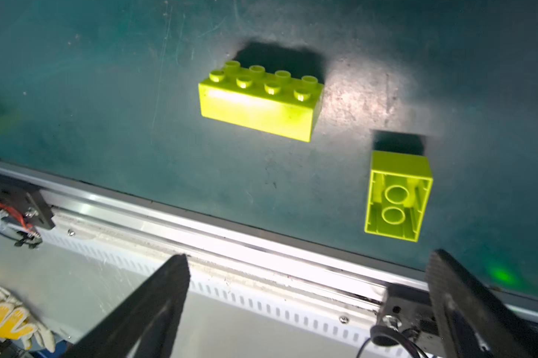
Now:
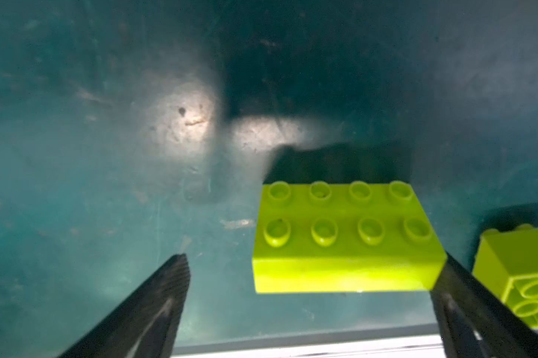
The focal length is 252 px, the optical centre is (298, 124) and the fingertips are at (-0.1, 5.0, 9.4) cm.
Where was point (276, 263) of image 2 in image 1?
[211, 90]
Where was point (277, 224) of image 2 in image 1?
[219, 72]
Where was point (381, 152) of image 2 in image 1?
[301, 54]
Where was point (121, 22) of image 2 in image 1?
out of view
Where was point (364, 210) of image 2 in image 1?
[276, 81]
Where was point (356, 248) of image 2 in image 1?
[256, 93]
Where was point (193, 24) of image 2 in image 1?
out of view
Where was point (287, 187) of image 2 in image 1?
[237, 63]
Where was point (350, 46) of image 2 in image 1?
out of view
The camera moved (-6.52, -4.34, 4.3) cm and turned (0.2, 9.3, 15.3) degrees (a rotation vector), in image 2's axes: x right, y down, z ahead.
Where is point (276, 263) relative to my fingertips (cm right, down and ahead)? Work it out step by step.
Same point in image 1: (211, 90)
Lens distortion: small, but non-square pixels can throw off triangulation
Estimated depth ≈ 8.2 cm
Right of the camera ≈ -0.7 cm
Down from the camera ≈ 4.3 cm
Offset = (right, down, depth) - fingertips = (-0.7, 4.3, 8.2) - (-0.1, 5.0, 9.4) = (-0.6, -0.7, -1.2) cm
If I closed now, would that point be between the fingertips? maybe
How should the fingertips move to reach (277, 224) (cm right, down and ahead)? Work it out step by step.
Same point in image 1: (219, 72)
Lens distortion: small, but non-square pixels can throw off triangulation
Estimated depth ≈ 8.8 cm
Right of the camera ≈ -0.7 cm
Down from the camera ≈ 3.3 cm
Offset = (right, down, depth) - fingertips = (-0.7, 3.3, 8.8) - (-0.1, 5.0, 9.4) = (-0.6, -1.7, -0.6) cm
If I closed now, would that point be between the fingertips? no
